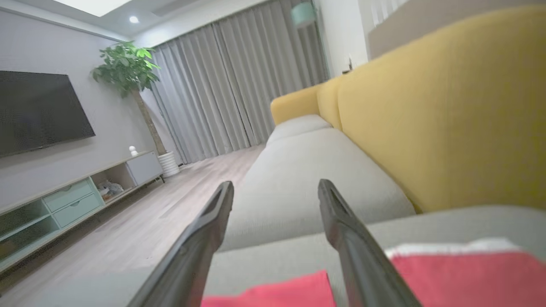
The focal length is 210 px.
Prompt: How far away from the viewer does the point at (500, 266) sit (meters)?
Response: 0.195 m

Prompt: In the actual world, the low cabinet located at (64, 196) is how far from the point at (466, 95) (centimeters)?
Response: 253.5 cm

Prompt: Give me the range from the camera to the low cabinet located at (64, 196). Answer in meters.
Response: 1.713 m

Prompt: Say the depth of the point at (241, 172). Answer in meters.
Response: 2.324 m

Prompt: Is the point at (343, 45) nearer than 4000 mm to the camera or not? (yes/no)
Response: Yes

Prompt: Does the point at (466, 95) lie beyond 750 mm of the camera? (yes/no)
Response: No

